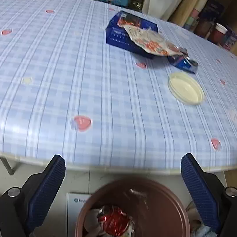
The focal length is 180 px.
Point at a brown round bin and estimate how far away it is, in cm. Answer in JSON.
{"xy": [133, 231], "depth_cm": 50.0}
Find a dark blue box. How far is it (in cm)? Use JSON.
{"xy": [123, 32], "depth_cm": 38.0}
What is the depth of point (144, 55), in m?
0.412
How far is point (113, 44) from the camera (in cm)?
39.8
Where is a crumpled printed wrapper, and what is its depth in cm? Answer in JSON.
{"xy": [154, 44], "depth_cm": 37.5}
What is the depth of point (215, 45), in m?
0.725
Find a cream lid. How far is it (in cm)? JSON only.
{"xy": [186, 88], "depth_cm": 38.6}
